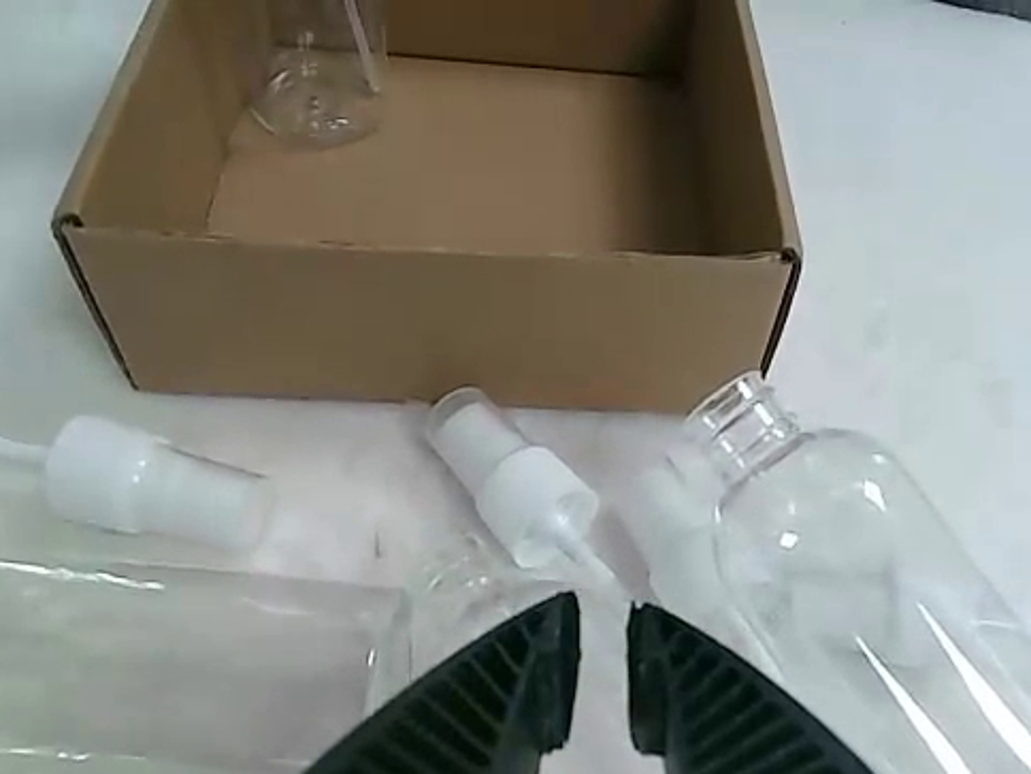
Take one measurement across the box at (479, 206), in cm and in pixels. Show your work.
Physical span ≈ 16.0 cm
Opposite edges: (58, 206), (791, 206)
Span in the image = 791 − 58 = 733 px
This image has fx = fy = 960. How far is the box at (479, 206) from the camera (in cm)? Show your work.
Distance = focal length × physical span / span in the image = 960 × 16.0 / 733 = 21.0 cm
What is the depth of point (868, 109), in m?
0.37
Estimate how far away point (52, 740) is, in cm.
18.7
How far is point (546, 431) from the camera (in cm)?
25.1
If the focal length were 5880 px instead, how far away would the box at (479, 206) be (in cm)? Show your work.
Distance = focal length × physical span / span in the image = 5880 × 16.0 / 733 = 128.3 cm
